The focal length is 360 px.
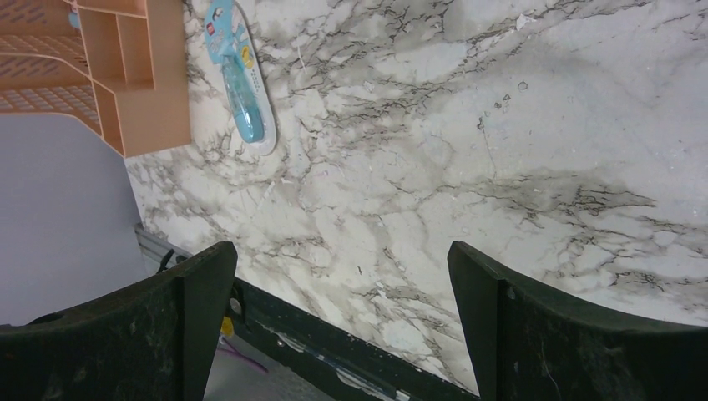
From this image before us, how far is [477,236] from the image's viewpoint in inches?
11.05

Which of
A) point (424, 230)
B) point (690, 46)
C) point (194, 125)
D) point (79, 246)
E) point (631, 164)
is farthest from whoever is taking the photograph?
point (79, 246)

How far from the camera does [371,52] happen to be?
0.288 m

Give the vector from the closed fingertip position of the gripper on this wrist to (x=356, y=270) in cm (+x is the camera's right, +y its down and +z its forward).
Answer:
(0.5, 5.2, 23.2)

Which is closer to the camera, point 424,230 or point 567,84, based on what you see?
point 567,84

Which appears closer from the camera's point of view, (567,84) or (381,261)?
(567,84)

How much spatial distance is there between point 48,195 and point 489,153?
771mm

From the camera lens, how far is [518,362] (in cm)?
8.8

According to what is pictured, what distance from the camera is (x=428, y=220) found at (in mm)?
305

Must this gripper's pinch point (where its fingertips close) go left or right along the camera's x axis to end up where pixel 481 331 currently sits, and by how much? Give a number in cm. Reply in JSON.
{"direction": "right", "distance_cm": 4.4}

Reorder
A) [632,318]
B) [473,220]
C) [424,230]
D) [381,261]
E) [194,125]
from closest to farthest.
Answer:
[632,318], [473,220], [424,230], [381,261], [194,125]

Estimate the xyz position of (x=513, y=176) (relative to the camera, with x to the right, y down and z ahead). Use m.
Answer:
(0.108, -0.018, 0.249)

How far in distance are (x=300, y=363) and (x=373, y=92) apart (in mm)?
398

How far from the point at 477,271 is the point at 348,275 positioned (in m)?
0.286

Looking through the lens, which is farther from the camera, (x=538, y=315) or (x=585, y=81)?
(x=585, y=81)

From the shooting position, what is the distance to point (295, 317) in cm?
48.7

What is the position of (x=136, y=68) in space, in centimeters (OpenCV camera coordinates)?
(-26.6, -16.4, 43.5)

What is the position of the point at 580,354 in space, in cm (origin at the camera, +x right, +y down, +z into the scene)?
(4.0, 2.7, 6.3)

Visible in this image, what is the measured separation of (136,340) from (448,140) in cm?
23.7

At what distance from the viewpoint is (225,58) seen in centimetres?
38.8

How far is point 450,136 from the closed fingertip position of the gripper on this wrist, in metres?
0.157

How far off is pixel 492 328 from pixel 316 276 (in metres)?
0.340

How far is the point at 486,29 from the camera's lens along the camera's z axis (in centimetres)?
23.0

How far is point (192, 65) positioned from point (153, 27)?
5.7 cm

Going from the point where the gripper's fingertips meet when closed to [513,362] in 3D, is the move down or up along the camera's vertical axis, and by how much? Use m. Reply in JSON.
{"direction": "down", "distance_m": 0.021}

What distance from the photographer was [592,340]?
0.060m

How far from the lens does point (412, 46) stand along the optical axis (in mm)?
264
